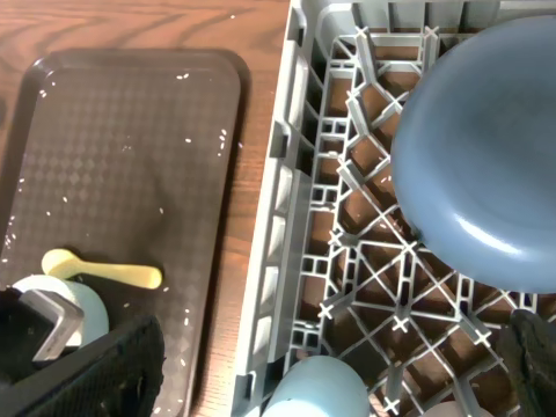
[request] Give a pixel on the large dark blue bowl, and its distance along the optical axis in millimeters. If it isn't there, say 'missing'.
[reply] (x=539, y=139), 232 mm
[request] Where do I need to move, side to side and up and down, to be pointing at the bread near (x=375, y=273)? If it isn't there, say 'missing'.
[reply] missing
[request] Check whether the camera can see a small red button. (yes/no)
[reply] no
